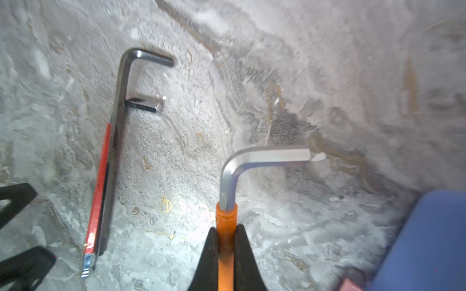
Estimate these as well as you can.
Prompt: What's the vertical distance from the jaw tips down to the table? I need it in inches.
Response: Approximately 2.6in

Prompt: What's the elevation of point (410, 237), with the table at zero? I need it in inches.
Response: Approximately 0.6in

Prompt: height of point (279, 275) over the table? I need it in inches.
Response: Approximately 0.0in

